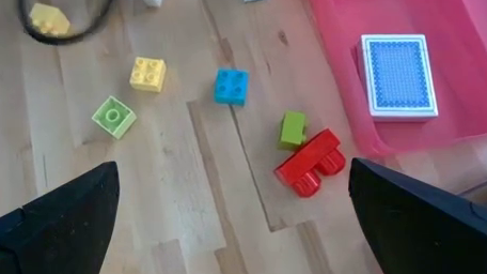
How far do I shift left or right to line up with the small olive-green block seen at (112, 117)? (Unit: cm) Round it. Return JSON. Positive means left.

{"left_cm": 11}

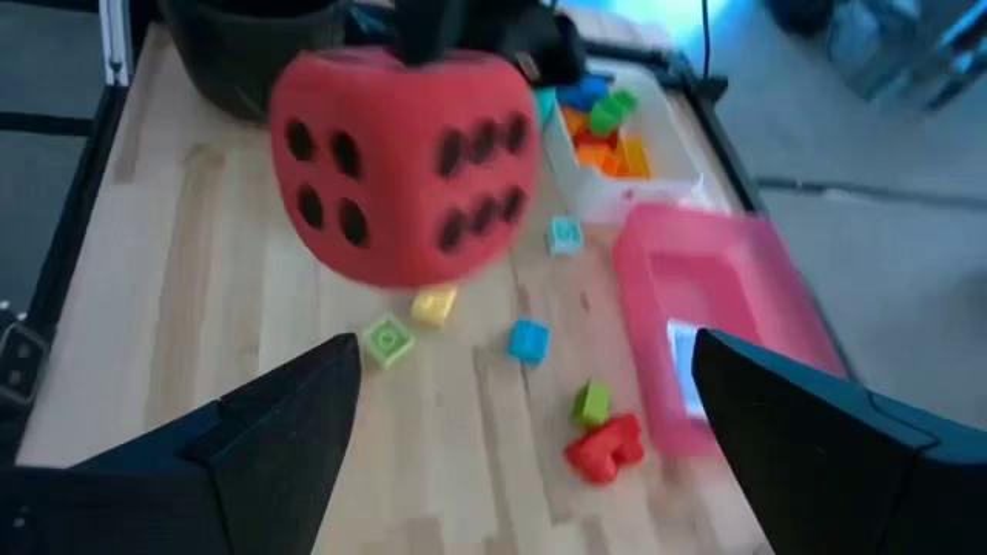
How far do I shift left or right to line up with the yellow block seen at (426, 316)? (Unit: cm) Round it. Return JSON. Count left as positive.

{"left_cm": 7}

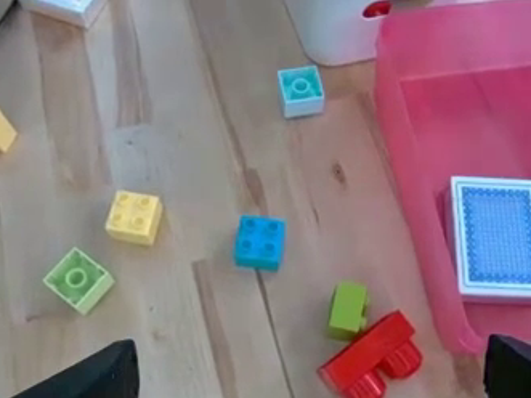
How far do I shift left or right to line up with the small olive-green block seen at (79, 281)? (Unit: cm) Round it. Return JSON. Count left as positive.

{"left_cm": 15}

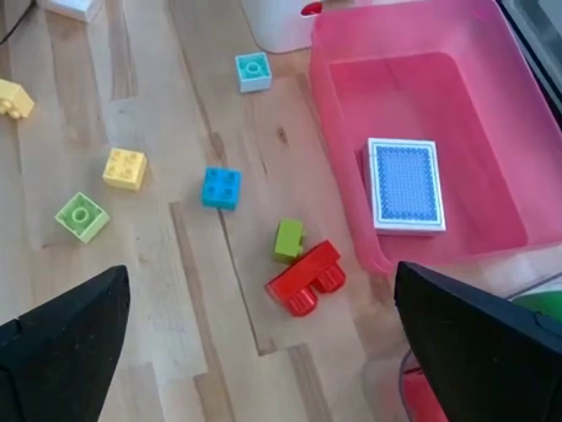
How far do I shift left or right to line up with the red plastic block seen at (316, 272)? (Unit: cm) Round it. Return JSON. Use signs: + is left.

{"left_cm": -6}

